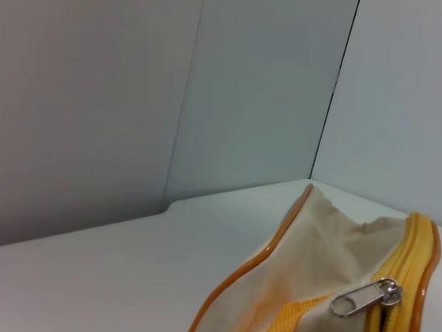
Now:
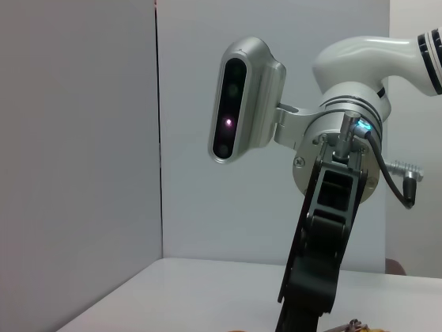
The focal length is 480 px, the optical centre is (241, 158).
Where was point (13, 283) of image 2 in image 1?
[192, 137]
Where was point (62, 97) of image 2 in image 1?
out of view
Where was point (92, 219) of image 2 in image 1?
[263, 114]
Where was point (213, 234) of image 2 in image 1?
[364, 170]
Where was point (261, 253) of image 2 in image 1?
[408, 203]
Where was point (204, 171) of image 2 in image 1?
[375, 107]
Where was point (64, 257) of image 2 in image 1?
[234, 135]
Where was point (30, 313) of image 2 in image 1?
[197, 169]
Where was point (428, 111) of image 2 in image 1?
out of view
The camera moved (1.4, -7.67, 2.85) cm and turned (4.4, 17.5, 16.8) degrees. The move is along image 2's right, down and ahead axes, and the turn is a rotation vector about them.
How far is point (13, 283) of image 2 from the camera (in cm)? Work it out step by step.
Same point in image 1: (192, 137)
Lens distortion: small
Corrected for the turn = (192, 137) rotated by (-4.4, -17.5, -16.8) degrees = (37, 213)
Shift in y = 213 - 283 = -70 px
Pixels from centre = 213 - 158 = 55 px
Depth = (focal length * move down - pixels from centre * move ahead) / shift = (480 * (-7.67) - 55 * 2.85) / (-70) = (-3681.6 - 156.75) / (-70) = -3838.35 / (-70) = 54.8 cm
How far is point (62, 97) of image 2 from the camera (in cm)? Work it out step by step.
Same point in image 1: out of view, so can't triangulate
Depth ≈ 64.4 cm
